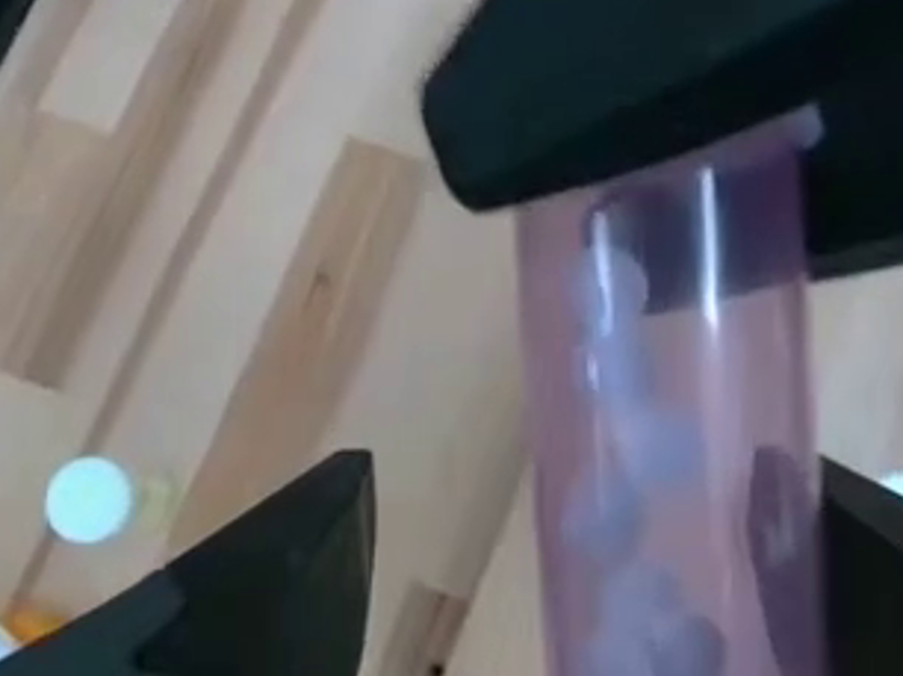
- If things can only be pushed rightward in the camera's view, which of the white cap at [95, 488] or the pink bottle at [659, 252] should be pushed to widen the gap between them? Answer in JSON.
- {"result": "the pink bottle"}
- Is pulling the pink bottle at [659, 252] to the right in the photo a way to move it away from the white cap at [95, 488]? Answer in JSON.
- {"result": "yes"}
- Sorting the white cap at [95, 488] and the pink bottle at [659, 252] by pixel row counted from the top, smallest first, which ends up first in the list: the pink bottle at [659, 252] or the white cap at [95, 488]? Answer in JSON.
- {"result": "the pink bottle"}
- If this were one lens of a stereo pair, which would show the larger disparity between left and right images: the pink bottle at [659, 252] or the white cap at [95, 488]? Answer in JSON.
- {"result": "the pink bottle"}
